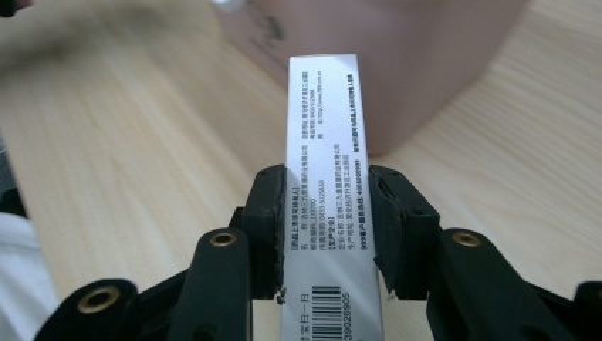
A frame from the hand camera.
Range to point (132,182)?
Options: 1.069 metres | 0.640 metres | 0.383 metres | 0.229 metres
0.229 metres
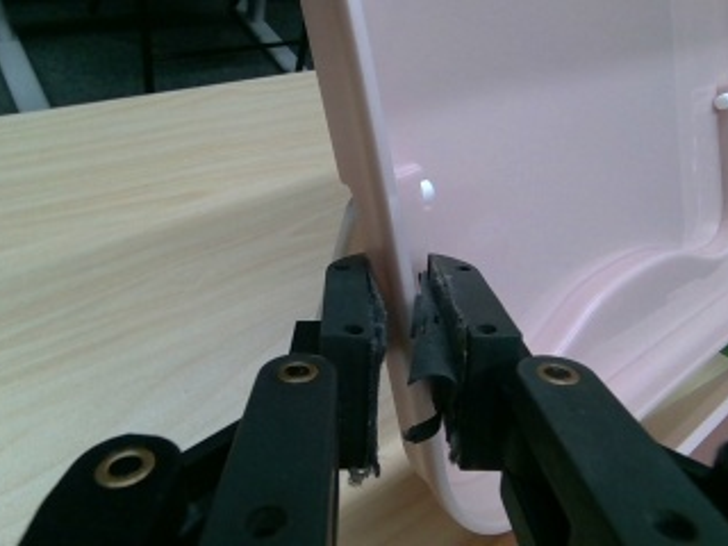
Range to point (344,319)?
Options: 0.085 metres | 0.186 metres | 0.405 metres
0.085 metres
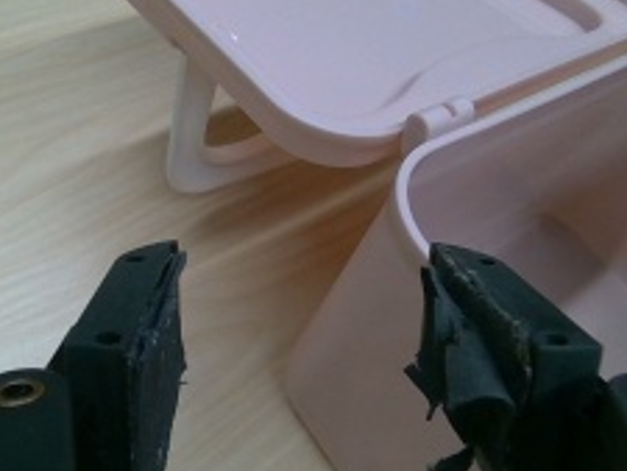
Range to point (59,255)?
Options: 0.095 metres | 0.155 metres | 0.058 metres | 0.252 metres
0.252 metres
